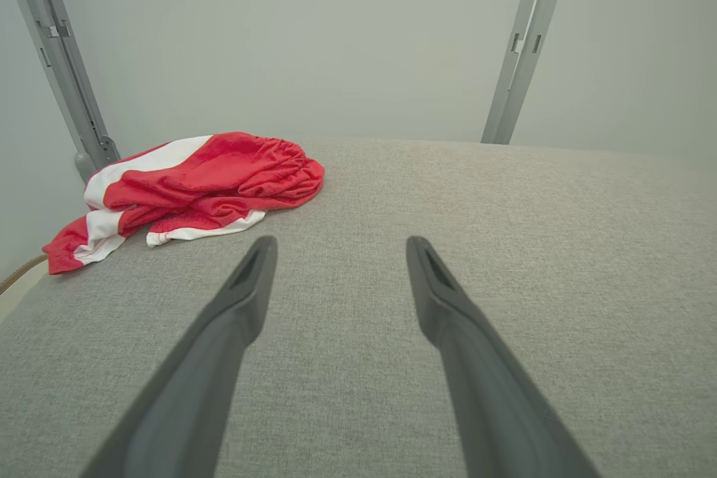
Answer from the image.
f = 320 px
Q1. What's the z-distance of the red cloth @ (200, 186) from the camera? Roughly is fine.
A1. 30 cm

